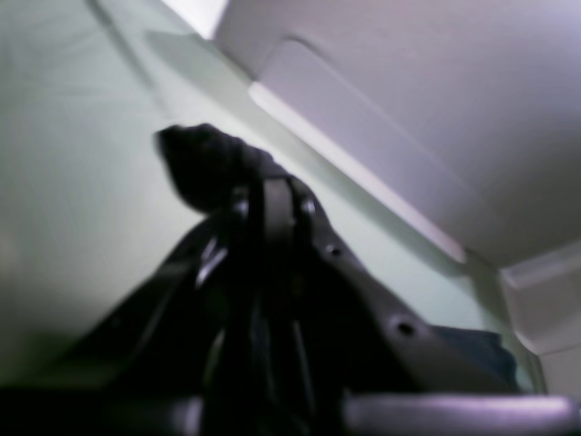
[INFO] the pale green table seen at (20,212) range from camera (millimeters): 252
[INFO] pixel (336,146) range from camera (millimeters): 627
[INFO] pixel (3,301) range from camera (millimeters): 216
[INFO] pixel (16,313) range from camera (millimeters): 217
